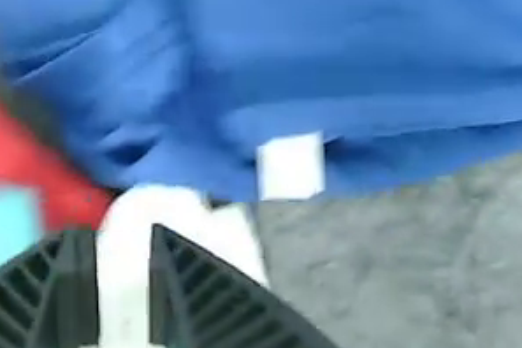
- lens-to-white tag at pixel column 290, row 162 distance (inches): 9
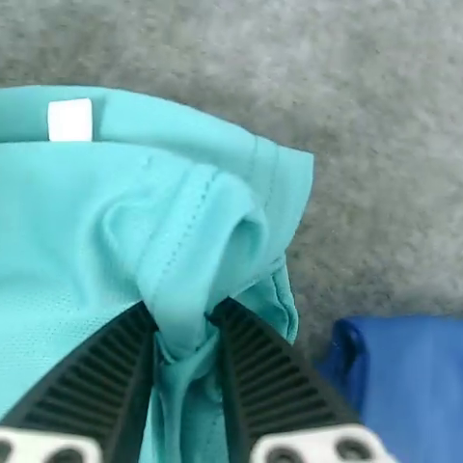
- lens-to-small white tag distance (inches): 5
